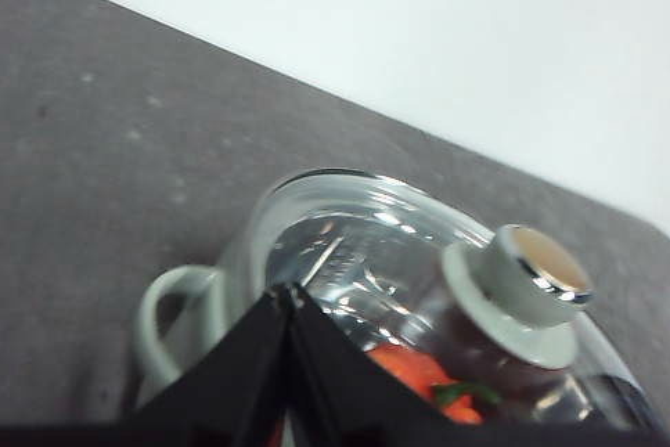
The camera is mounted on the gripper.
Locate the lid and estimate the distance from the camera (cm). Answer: column 386, row 259, 38 cm
